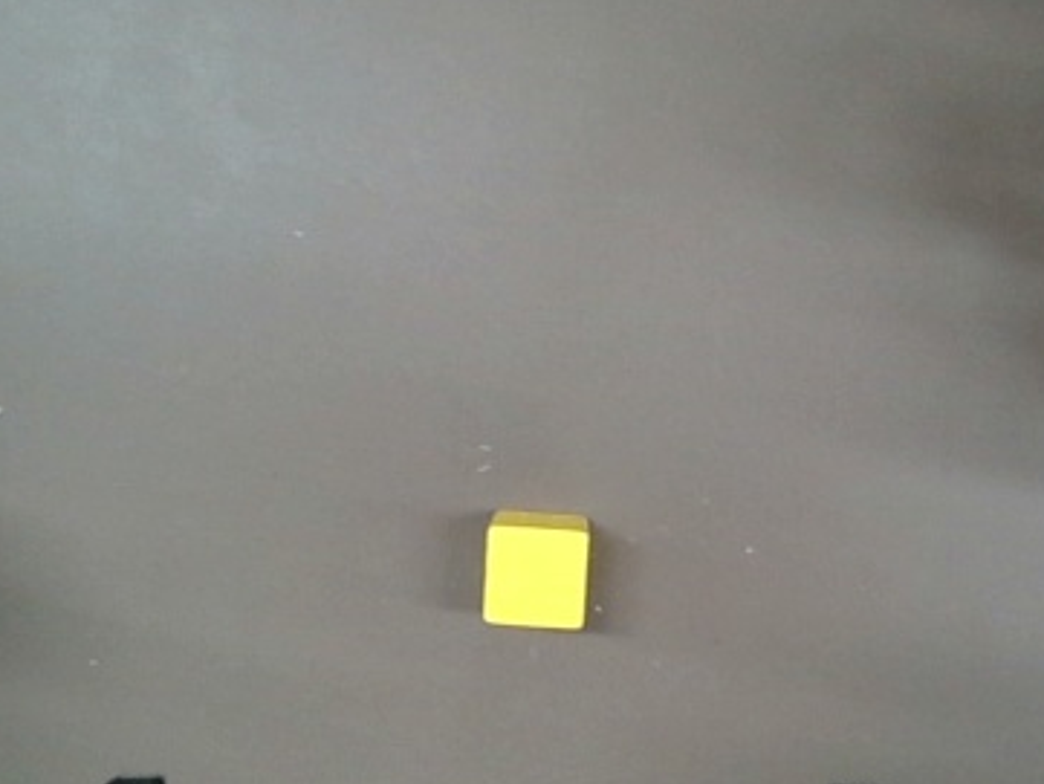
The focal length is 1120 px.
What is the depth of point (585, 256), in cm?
59.3
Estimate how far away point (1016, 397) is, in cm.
59.3
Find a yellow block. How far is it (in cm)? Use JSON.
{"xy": [533, 554], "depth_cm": 55.5}
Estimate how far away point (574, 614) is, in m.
0.557
